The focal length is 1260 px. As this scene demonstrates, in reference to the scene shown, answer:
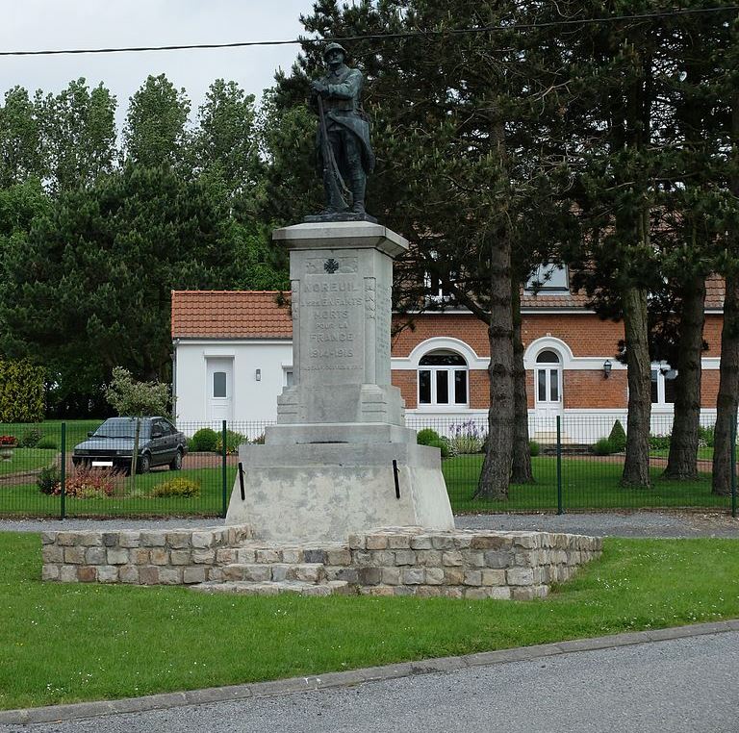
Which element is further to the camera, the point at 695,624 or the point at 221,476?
the point at 221,476

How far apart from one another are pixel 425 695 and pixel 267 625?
7.28 feet

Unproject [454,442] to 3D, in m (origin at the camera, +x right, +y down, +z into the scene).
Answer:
(2.63, 2.34, 38.97)

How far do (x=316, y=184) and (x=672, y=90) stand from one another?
7.72 meters

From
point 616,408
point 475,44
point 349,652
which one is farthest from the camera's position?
point 616,408

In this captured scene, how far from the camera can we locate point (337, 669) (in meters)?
9.54

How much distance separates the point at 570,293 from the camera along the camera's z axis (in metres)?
45.3

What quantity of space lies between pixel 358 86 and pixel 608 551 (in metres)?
6.84

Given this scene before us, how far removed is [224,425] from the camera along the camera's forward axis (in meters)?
23.1

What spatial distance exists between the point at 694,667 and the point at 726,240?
15.7 m

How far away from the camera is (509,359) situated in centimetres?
2605

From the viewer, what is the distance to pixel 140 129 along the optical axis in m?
75.1

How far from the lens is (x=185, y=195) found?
180 ft

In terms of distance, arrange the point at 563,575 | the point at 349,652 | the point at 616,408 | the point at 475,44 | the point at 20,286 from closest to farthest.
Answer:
the point at 349,652, the point at 563,575, the point at 475,44, the point at 616,408, the point at 20,286

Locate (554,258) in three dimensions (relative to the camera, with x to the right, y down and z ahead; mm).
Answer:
(4272, -2497, 29047)

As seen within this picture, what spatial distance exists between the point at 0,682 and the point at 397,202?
17133 mm

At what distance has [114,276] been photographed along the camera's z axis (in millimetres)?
51500

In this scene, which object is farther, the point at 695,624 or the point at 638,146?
the point at 638,146

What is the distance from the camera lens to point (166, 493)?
26047mm

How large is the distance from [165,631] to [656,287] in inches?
657

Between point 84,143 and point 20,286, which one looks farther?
point 84,143

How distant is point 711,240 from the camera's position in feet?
81.3

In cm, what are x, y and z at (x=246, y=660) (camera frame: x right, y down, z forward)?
(-93, 224, 958)
